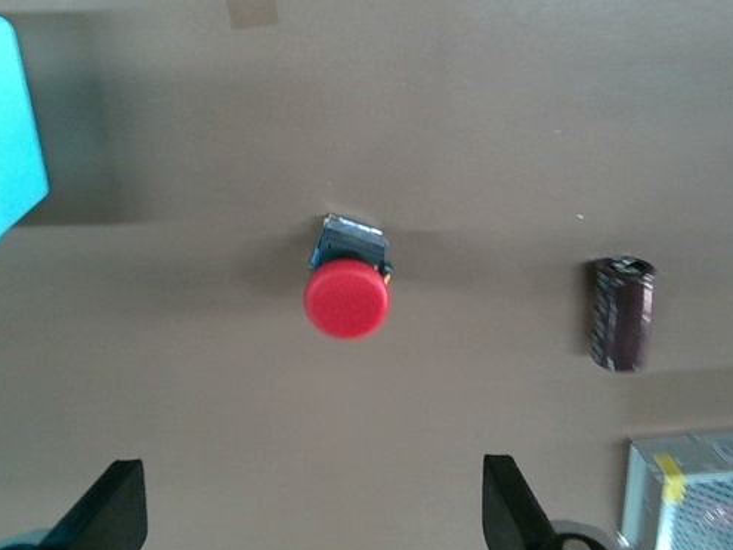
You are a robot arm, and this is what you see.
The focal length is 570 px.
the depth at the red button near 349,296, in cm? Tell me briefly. That's 25.5 cm.
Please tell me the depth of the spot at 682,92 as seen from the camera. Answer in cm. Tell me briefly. Around 29.7 cm.
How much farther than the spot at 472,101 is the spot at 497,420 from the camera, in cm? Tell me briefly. 7.9 cm.
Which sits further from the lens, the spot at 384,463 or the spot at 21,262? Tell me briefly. The spot at 384,463 is farther.
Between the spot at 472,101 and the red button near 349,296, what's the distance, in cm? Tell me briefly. Roughly 12.5 cm.
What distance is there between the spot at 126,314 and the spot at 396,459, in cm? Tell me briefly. Roughly 19.7 cm in a straight line.
